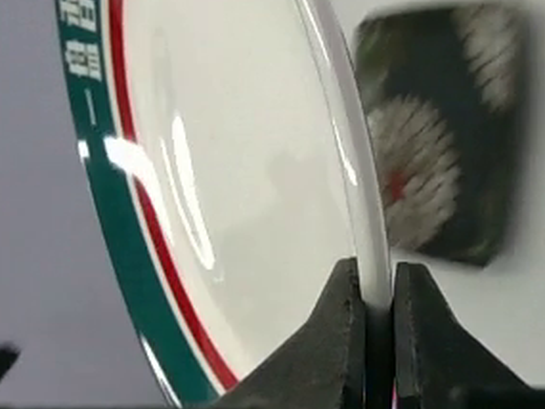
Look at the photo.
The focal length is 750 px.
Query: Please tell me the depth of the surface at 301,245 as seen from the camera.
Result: 7.7 inches
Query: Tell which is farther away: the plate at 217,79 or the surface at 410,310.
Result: the plate at 217,79
